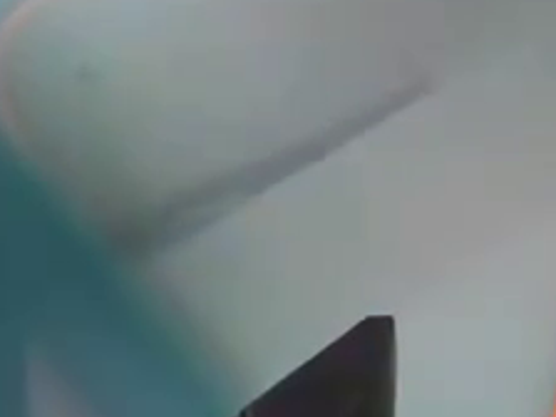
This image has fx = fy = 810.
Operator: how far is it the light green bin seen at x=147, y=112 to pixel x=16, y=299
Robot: 4.5 cm
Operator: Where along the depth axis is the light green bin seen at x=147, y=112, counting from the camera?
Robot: 17.8 cm
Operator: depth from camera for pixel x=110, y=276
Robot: 19.3 cm
